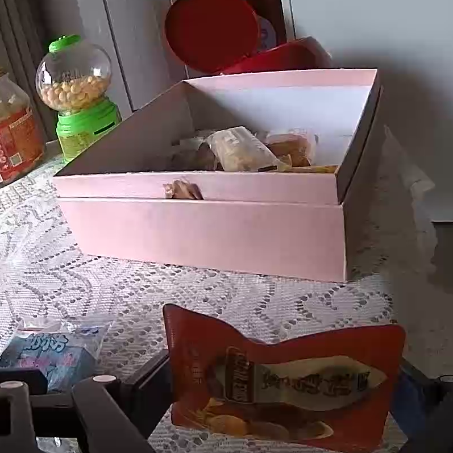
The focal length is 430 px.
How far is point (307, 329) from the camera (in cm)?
21.1
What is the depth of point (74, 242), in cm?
31.3
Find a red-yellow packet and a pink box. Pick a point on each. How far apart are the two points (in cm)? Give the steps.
Red-yellow packet: at (319, 390), depth ≈ 11.0 cm
Pink box: at (281, 224), depth ≈ 22.0 cm
Gap across the image ≈ 5.3 cm
Depth gap = 22.0 - 11.0 = 11.0 cm
Straight-line distance = sqrt(gap across the image^2 + depth gap^2) = sqrt(5.3^2 + 11.0^2) = 12.2 cm
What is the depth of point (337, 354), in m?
0.106
